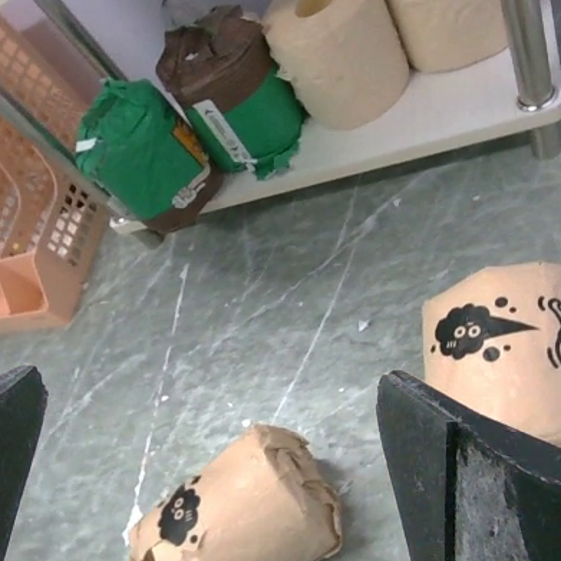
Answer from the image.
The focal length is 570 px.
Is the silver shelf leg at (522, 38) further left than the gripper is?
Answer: no
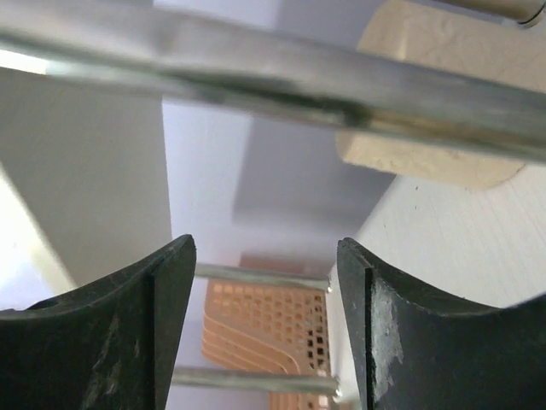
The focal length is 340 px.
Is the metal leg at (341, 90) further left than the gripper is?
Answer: no
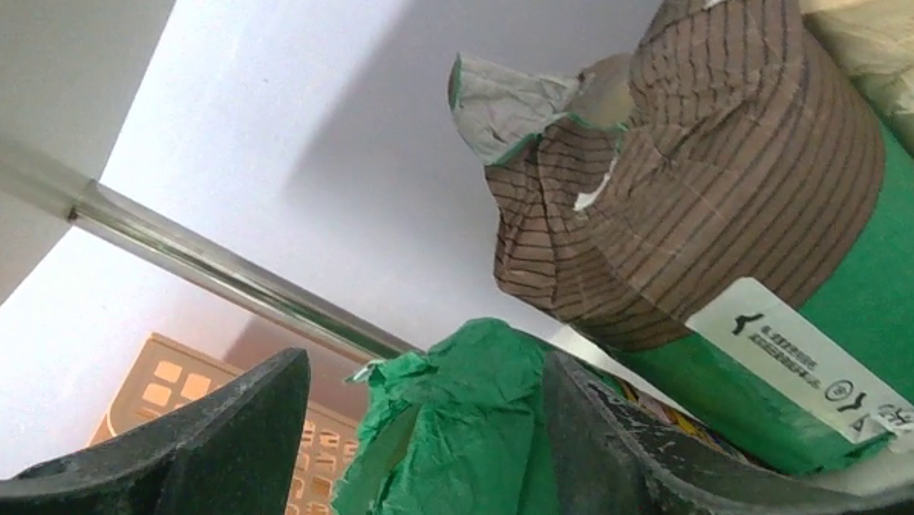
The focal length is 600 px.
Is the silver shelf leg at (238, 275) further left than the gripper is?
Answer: yes
